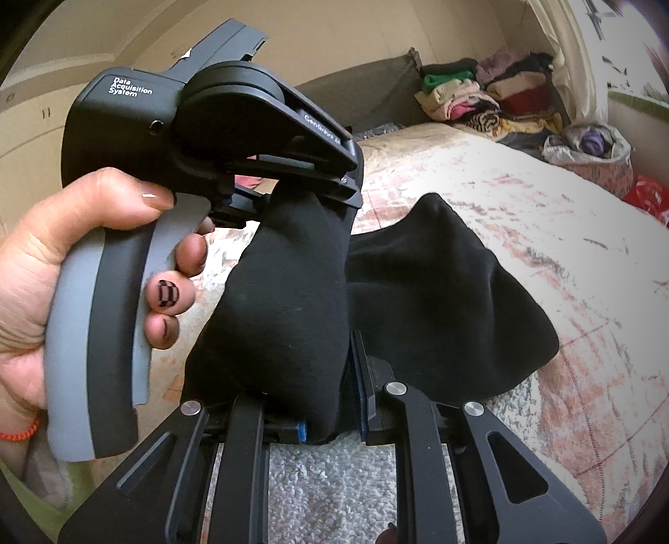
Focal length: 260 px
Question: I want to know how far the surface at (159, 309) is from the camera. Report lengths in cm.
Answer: About 7.5 centimetres

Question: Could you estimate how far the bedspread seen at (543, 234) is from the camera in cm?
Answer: About 19.5 centimetres

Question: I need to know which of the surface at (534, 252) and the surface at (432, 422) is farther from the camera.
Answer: The surface at (534, 252)

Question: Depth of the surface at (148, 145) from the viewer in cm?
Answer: About 5.8 centimetres

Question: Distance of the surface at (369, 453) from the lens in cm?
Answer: About 10.7 centimetres

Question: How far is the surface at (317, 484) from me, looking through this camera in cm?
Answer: About 10.0 centimetres

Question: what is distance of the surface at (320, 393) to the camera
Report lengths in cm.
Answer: About 7.5 centimetres

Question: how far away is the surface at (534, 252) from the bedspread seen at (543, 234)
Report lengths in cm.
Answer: About 3.9 centimetres

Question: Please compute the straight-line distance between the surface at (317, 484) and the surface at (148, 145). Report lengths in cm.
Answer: About 16.3 centimetres

